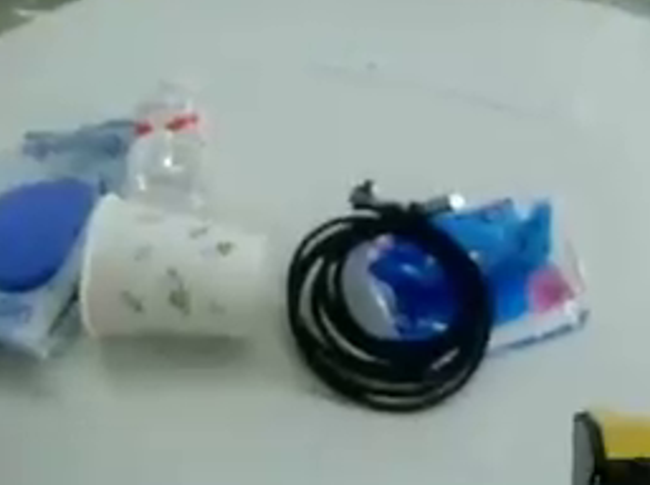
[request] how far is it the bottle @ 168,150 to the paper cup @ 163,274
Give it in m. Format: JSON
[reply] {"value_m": 0.109}
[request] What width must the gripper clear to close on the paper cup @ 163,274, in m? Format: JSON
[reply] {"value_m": 0.056}
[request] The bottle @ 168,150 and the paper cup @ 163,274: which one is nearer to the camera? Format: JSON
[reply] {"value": "paper cup"}
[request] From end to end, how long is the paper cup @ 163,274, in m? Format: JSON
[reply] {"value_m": 0.081}
